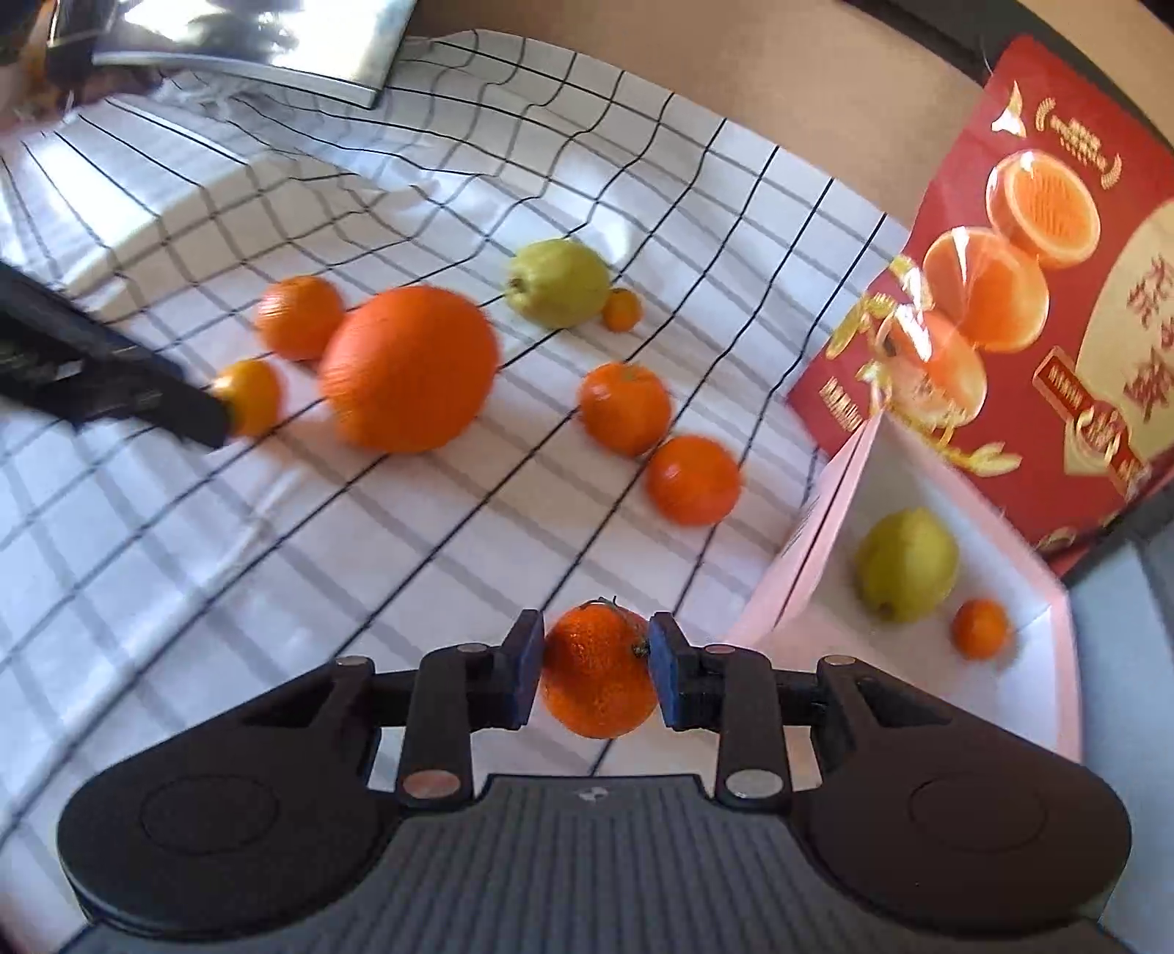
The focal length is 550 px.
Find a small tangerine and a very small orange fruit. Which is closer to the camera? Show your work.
Small tangerine: pixel (599, 672), depth ≈ 12.2 cm
Very small orange fruit: pixel (622, 310), depth ≈ 35.5 cm
Compare the depths: 12.2 < 35.5
Closer to the camera: small tangerine
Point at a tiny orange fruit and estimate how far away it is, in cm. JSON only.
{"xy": [980, 628], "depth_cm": 26.7}
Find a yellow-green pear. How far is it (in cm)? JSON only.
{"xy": [908, 566], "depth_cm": 24.7}
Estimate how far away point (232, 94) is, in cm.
38.5
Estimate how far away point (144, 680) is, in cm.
12.9
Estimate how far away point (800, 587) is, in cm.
18.3
